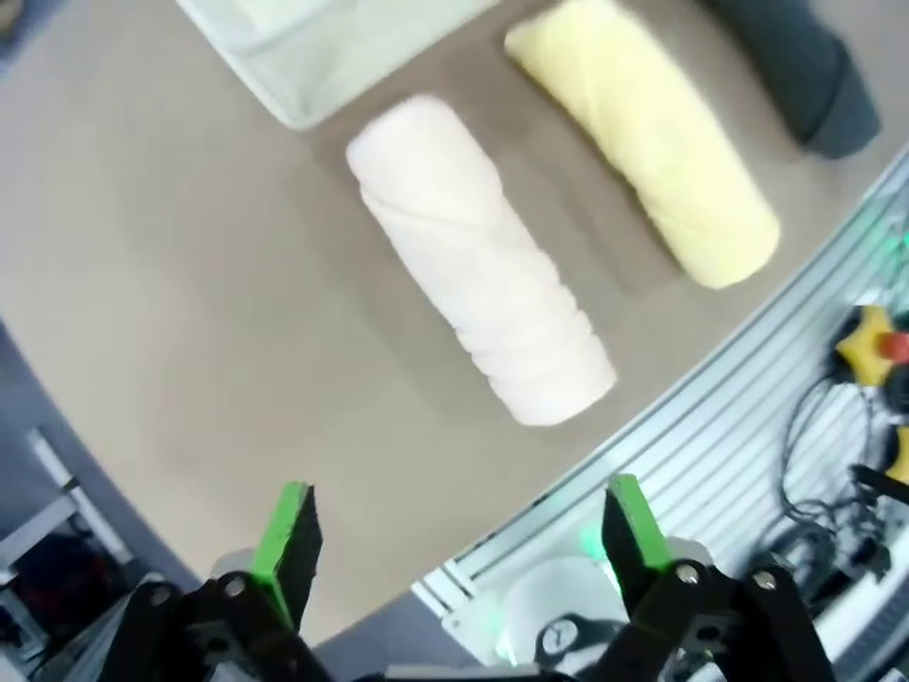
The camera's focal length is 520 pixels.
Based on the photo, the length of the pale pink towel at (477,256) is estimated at 21 centimetres.
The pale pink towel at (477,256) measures 7 centimetres across.
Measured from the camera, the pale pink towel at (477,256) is 29 centimetres away.
